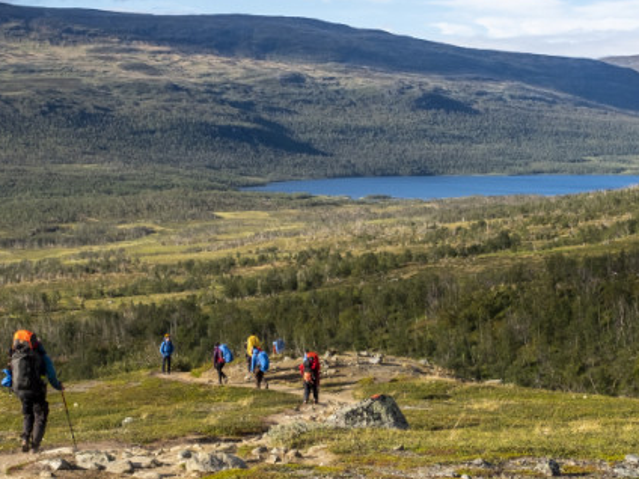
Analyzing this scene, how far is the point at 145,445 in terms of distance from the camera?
2890cm

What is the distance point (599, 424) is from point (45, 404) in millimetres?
19867

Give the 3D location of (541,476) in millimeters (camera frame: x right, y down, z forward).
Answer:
(5034, 5385, 21412)

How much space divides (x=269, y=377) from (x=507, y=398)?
1440cm

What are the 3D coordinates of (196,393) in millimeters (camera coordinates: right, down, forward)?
(-6086, 7752, 48418)

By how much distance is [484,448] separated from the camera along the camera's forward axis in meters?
25.9

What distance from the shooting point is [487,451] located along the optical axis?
2516 centimetres

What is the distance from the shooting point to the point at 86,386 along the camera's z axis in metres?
59.6

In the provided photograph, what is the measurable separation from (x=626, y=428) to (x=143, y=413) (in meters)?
20.3

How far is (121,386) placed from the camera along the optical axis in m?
54.8

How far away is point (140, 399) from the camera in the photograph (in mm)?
47969

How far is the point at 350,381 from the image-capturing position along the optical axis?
49261 millimetres

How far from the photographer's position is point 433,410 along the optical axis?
40.2 m

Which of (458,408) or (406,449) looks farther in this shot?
(458,408)

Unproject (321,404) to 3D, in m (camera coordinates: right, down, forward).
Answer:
(0.10, 7.02, 40.82)

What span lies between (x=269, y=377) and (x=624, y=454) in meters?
31.1

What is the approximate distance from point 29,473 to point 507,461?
1149 cm

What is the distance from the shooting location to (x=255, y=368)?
47363 millimetres

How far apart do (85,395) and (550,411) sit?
25231 millimetres
